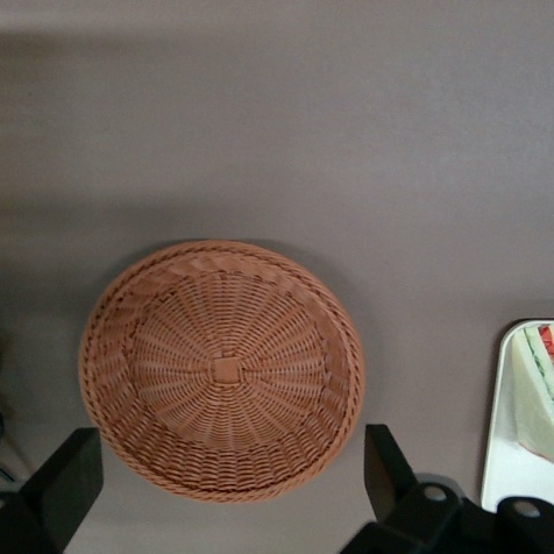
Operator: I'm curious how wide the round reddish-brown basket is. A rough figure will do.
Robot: 29 centimetres.
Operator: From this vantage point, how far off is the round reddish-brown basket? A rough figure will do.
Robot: 50 centimetres.
